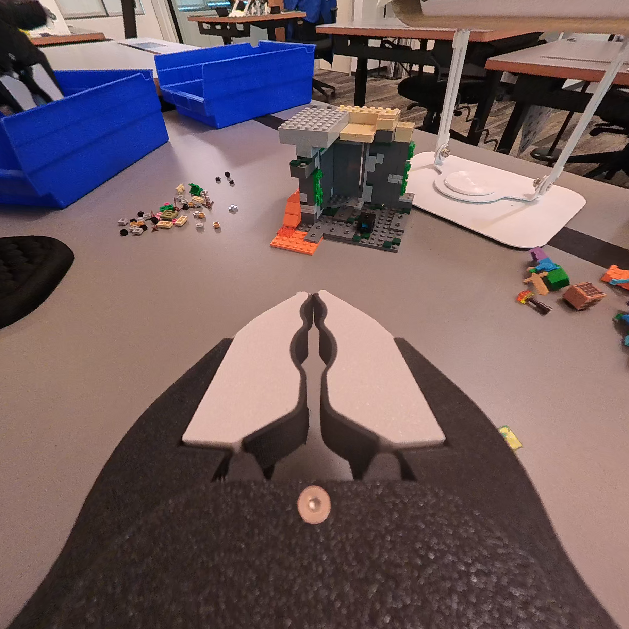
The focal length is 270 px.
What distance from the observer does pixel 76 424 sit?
174mm

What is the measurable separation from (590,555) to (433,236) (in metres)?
0.26

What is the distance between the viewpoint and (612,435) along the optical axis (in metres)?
0.16

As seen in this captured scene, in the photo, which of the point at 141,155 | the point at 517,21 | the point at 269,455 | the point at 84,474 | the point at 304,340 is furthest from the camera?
the point at 141,155

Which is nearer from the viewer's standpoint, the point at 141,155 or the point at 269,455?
the point at 269,455

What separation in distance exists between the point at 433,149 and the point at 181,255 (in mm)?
432

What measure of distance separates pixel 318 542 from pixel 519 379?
195 mm

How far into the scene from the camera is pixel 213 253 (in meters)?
0.29

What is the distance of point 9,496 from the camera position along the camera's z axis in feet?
0.49

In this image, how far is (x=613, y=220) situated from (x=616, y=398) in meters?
0.24

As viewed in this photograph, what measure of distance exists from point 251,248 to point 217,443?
25.2 cm

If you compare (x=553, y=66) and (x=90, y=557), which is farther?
(x=553, y=66)

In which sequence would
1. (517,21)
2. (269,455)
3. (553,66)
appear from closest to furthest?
(269,455), (517,21), (553,66)

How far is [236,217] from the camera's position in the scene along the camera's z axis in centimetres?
33.4

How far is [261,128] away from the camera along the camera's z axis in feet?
1.83

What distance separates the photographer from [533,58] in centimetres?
115.6

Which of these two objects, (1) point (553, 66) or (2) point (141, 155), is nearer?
(2) point (141, 155)

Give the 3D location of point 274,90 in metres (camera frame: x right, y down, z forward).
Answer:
(-0.089, -0.486, 0.590)

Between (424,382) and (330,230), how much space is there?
24.2 centimetres

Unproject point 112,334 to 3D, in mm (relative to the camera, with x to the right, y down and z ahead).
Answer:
(-163, 16, 221)

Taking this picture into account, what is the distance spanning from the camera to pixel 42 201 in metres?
0.35

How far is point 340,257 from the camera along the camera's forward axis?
275mm

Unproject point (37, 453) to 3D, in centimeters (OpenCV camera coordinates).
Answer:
(-16.6, 8.3, 16.4)
